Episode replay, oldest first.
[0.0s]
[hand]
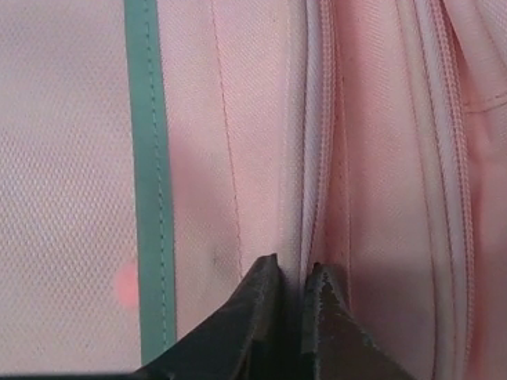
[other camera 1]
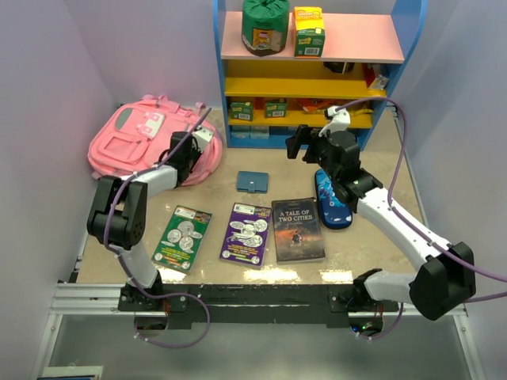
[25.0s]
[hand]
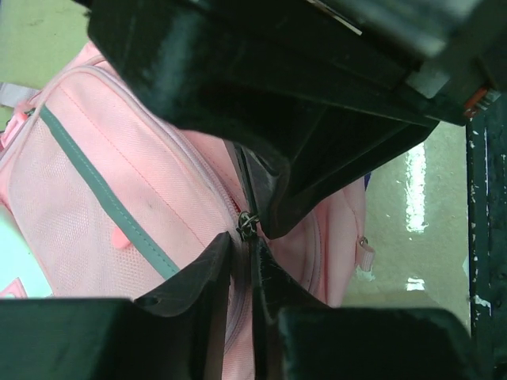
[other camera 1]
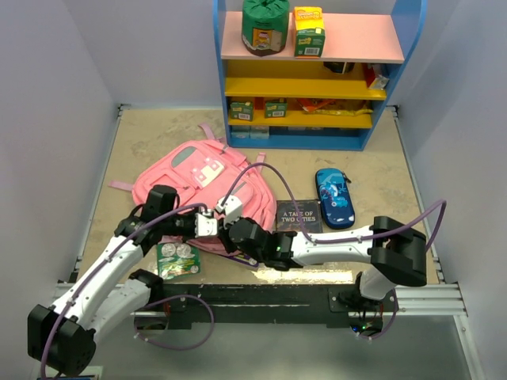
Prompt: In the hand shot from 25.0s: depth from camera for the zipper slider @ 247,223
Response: ~0.141 metres

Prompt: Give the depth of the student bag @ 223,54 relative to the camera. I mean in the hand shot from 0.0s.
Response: ~0.153 metres

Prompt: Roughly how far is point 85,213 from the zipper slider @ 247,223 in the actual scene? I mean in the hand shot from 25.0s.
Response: ~0.123 metres

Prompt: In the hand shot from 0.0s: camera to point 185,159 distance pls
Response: ~0.159 metres

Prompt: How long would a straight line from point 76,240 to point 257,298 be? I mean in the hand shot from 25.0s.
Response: ~0.173 metres

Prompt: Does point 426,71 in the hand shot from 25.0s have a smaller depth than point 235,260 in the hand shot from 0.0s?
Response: yes

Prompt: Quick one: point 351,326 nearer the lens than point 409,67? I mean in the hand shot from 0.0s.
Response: yes

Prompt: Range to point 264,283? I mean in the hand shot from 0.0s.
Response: ~0.118 metres

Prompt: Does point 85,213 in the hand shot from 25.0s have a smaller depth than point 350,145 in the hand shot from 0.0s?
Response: no

